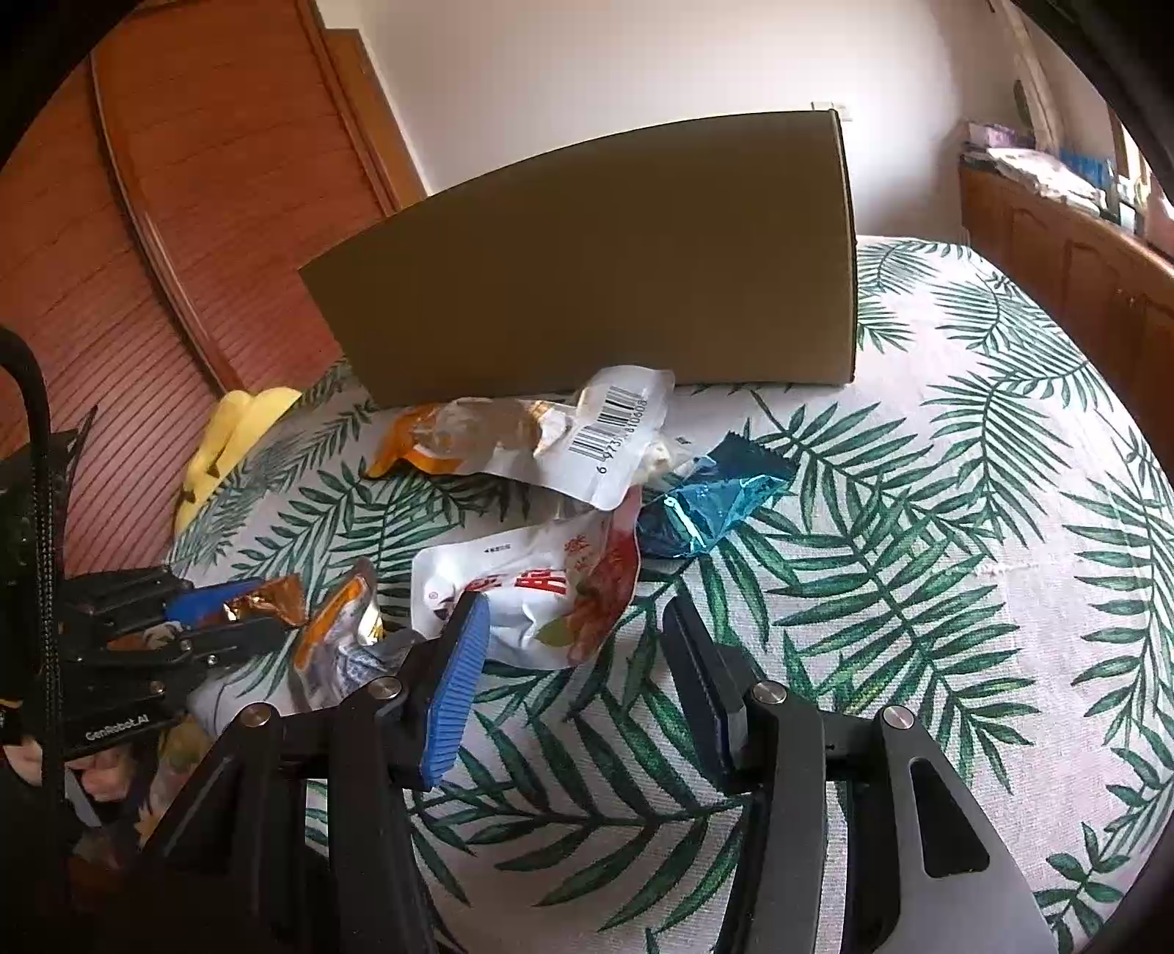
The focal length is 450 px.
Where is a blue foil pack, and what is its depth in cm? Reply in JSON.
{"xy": [682, 521], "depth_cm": 13.3}
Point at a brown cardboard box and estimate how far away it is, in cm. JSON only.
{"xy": [698, 246], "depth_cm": 15.6}
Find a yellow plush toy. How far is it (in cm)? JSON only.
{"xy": [238, 422], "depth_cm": 61.5}
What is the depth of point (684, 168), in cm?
13.3
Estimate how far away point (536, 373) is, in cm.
23.5
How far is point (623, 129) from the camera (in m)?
1.47
